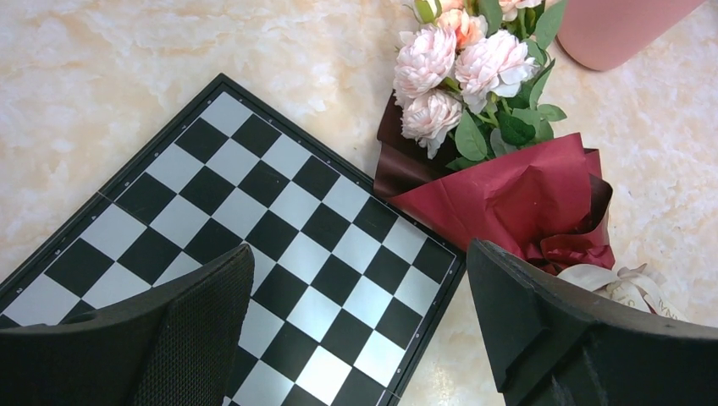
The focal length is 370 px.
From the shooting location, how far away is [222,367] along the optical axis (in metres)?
0.113

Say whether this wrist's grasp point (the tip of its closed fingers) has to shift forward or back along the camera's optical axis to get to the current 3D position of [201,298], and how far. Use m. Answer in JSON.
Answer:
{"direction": "back", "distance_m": 0.051}

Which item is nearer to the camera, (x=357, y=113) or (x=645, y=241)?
(x=357, y=113)

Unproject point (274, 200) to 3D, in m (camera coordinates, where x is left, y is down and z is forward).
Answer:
(0.084, -0.002, 0.342)

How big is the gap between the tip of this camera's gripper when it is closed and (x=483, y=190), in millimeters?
191

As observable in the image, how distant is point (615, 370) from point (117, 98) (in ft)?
1.406

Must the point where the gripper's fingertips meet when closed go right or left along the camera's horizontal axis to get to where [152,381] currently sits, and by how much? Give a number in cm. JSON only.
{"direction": "left", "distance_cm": 4.4}

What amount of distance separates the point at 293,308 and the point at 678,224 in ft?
1.695

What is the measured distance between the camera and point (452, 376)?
35.8 centimetres

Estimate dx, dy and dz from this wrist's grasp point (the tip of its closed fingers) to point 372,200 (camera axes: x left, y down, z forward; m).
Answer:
(-0.007, -0.021, 0.217)

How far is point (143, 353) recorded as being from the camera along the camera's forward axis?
0.072 m

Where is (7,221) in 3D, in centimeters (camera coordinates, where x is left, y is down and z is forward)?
(30.0, 1.5, 30.4)

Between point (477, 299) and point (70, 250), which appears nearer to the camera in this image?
point (477, 299)

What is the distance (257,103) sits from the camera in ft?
1.200

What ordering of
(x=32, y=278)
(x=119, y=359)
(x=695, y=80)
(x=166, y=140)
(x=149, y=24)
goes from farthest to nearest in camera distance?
(x=695, y=80), (x=149, y=24), (x=166, y=140), (x=32, y=278), (x=119, y=359)

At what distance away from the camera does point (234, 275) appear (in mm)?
123

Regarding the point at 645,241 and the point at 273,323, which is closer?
the point at 273,323

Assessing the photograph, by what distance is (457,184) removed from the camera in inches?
12.34

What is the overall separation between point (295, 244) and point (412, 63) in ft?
0.643

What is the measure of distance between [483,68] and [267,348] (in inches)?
11.94

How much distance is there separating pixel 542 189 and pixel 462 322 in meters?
0.158

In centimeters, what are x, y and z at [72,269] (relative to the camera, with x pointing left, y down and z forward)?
(23.3, 5.3, 28.8)

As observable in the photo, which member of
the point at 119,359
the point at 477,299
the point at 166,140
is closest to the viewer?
the point at 119,359

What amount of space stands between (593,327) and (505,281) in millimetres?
42

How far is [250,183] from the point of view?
0.341 m

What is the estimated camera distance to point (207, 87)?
358mm

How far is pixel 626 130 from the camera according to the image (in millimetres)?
513
